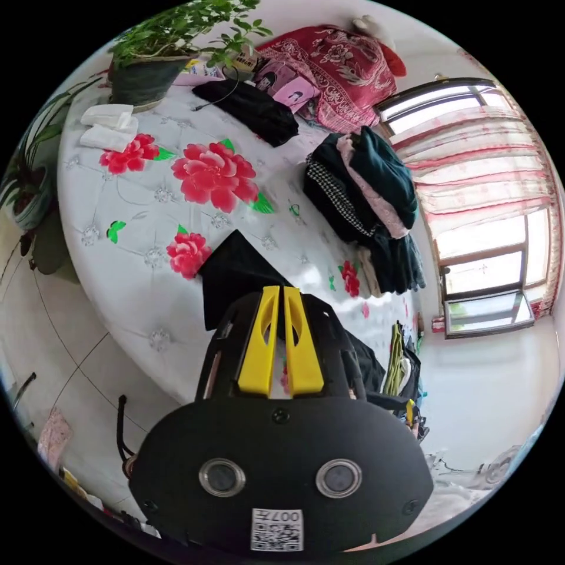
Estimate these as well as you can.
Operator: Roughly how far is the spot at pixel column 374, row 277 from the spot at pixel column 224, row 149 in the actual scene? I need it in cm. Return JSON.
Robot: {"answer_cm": 69.6}
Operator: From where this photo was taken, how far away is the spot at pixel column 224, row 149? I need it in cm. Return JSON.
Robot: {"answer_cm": 30.4}
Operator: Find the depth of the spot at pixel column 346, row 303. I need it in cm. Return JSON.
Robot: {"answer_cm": 53.9}
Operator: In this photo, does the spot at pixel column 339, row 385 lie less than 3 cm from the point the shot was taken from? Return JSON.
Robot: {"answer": false}
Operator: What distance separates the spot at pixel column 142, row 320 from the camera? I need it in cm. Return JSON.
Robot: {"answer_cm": 17.7}
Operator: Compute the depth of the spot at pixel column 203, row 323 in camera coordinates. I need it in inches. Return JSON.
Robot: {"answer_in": 9.4}
